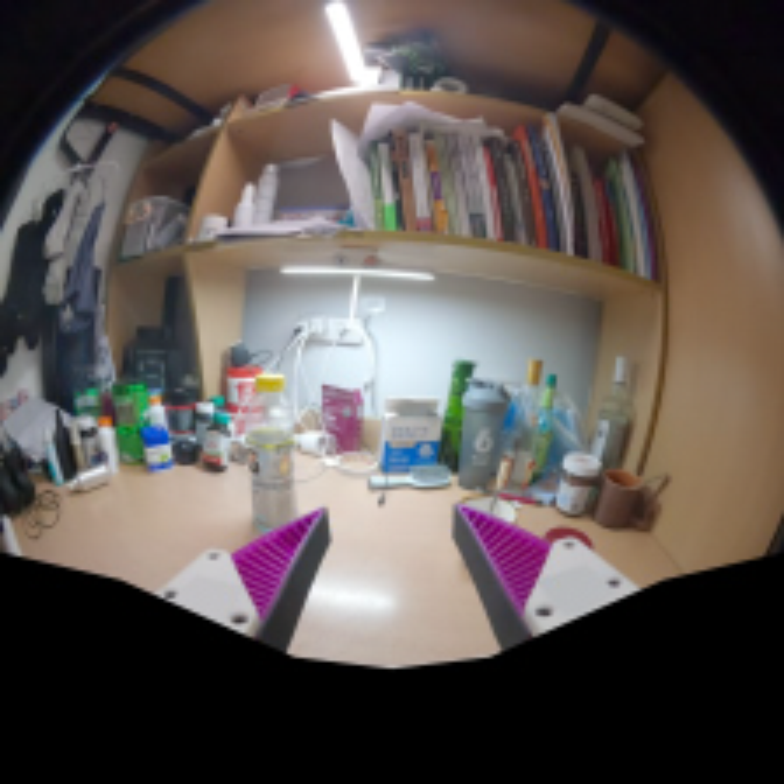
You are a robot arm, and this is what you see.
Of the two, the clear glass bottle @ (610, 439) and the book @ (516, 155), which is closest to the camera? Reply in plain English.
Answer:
That's the book.
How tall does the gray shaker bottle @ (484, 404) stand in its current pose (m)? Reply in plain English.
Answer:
Its top is 0.210 meters up.
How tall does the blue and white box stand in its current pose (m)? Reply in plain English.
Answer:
I'd say 0.150 meters.
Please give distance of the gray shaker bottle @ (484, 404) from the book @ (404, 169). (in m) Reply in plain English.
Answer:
Roughly 0.478 meters.
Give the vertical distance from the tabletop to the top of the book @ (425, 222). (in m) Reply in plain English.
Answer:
Its top is 0.703 meters up.
